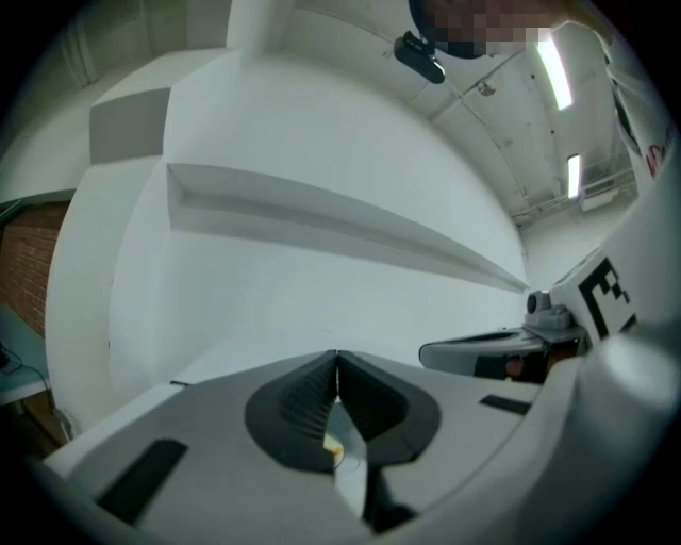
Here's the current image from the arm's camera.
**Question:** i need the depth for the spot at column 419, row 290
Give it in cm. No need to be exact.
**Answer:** 80 cm

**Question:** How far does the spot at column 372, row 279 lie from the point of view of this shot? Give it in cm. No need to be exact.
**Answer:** 68 cm

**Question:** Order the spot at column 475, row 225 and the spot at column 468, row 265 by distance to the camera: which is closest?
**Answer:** The spot at column 475, row 225

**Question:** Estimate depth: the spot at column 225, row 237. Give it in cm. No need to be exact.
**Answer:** 47 cm

